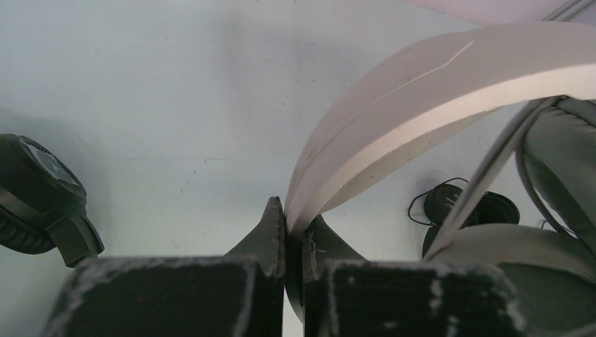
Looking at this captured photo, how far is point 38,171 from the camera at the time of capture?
230 mm

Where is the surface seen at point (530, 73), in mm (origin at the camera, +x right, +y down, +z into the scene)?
(55, -23, 71)

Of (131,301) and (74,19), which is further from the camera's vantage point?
(74,19)

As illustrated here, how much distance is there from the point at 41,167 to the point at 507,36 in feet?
1.01

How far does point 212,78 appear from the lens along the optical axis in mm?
410

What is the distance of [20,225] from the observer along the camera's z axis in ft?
0.73

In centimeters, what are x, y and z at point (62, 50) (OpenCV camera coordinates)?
(-28.0, -13.9, 35.2)

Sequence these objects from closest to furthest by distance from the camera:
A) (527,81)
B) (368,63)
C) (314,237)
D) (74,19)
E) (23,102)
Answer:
(527,81)
(314,237)
(23,102)
(74,19)
(368,63)

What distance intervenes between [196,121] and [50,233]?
0.639 ft

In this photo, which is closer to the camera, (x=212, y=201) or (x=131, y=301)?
(x=131, y=301)

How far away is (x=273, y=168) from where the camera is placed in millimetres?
397

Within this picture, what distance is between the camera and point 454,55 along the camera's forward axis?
0.09 meters

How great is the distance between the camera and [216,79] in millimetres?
411

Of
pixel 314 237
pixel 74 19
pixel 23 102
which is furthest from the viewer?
pixel 74 19

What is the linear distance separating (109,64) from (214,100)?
0.13 m

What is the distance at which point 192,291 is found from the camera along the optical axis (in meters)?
0.03

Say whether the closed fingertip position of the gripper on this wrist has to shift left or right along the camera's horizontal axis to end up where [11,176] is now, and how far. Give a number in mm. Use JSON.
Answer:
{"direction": "left", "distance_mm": 209}

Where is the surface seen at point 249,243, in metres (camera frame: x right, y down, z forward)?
(-0.015, 0.022, 0.089)

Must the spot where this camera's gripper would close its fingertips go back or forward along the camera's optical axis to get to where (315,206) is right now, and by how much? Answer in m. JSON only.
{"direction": "back", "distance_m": 0.054}

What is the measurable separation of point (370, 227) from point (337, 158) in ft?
1.15

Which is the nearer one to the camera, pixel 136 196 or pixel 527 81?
pixel 527 81

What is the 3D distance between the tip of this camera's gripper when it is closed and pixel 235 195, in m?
0.23

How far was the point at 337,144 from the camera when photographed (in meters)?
0.10

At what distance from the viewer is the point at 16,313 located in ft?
0.86

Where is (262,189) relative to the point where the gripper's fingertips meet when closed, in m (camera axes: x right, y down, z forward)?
(-0.045, 0.009, 0.232)

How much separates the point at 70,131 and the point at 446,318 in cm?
40.1

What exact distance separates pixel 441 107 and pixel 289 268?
0.236 feet
